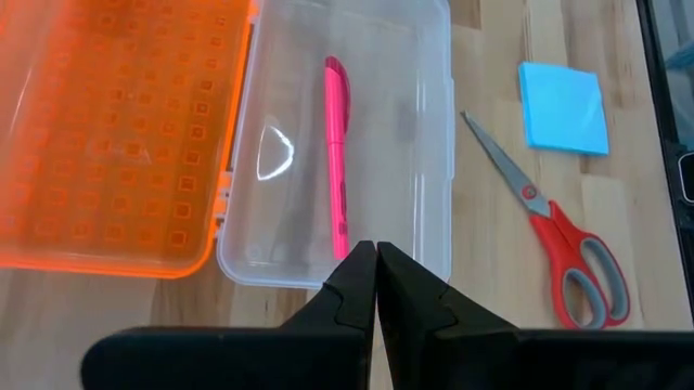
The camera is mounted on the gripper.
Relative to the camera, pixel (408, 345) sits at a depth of 72 millimetres.
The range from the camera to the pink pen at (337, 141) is 235 millimetres.
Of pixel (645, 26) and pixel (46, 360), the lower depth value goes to pixel (46, 360).
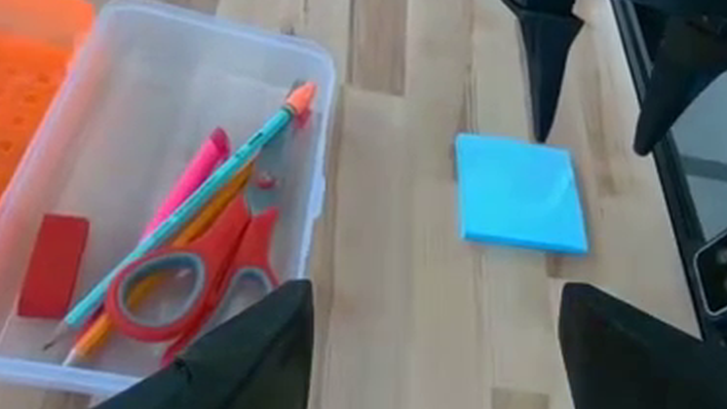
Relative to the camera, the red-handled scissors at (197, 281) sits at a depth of 288 millimetres.
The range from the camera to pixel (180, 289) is 298 millimetres.
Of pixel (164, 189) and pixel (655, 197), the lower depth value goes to pixel (164, 189).
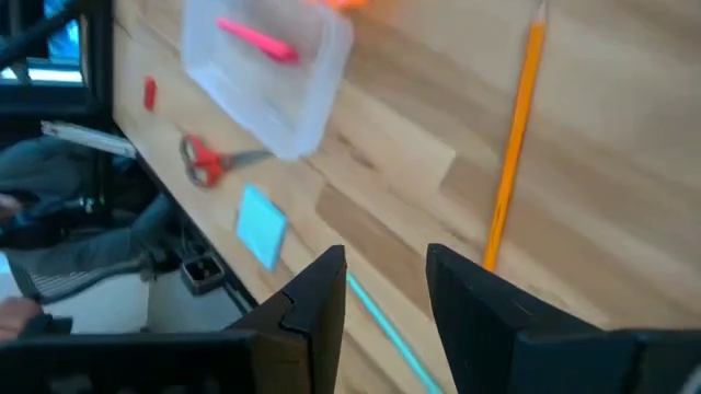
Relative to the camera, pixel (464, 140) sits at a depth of 248 millimetres.
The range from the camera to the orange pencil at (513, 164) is 231 millimetres.
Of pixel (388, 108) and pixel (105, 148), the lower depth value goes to pixel (388, 108).
